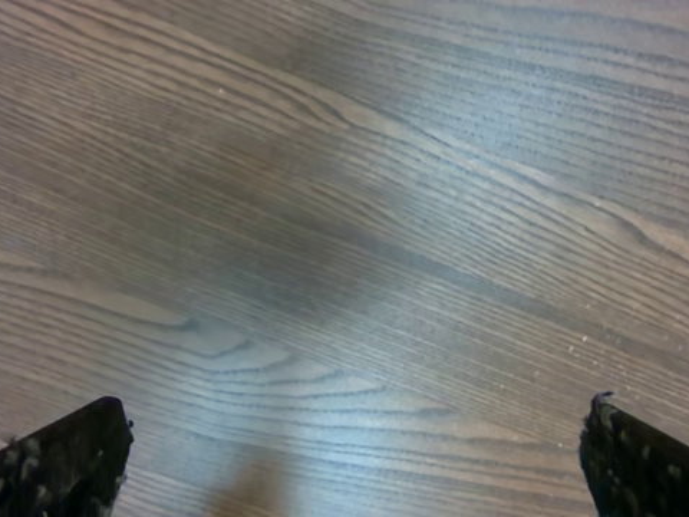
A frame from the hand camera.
<question>Report the depth value at the surface at <55, 358>. Report lengths in m. Leave out the unit.</question>
<answer>0.310</answer>
<question>Please report the distance between the lens and the surface at <9, 32>. Report lengths in m. Leave out the unit.</question>
<answer>0.262</answer>
<question>Depth to the surface at <38, 68>, please. Report lengths in m. Leave out the unit.</question>
<answer>0.266</answer>
<question>How far back from the lens is the surface at <205, 414> in m? Leave out the unit.</question>
<answer>0.318</answer>
<question>How far back from the lens is the surface at <175, 241> in m? Leave out the unit.</question>
<answer>0.288</answer>
<question>What is the depth value of the surface at <569, 196> in m? Leave out the unit.</question>
<answer>0.276</answer>
<question>Estimate the camera's range to the surface at <270, 365>. Report lengths in m. Leave out the unit.</question>
<answer>0.308</answer>
